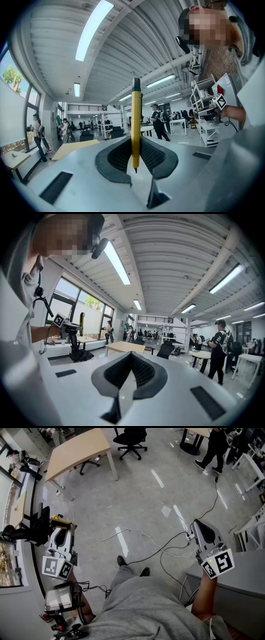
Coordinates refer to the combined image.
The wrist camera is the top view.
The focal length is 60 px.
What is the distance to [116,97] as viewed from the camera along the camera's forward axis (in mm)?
3944

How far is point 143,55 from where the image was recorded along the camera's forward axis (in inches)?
59.08

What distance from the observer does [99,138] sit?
3.922m

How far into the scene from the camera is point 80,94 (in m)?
2.863

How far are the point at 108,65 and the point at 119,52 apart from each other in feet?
1.869

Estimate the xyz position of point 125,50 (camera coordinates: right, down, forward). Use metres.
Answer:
(-0.240, -1.375, 1.277)

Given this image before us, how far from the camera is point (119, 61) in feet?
5.264

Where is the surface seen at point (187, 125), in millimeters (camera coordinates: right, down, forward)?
(3894, 1471, 3694)

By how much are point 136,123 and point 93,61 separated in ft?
5.973

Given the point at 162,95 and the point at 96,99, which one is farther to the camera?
the point at 162,95

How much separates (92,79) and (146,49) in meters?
2.149

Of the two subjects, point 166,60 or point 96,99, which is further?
point 96,99

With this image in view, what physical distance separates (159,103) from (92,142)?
525.5 cm

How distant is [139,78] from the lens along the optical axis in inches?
102.33

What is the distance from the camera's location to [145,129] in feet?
7.853

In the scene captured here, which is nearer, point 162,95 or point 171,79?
point 171,79

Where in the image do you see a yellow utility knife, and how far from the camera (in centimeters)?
(135, 124), 9.6 centimeters

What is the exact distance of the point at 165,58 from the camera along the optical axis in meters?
1.599
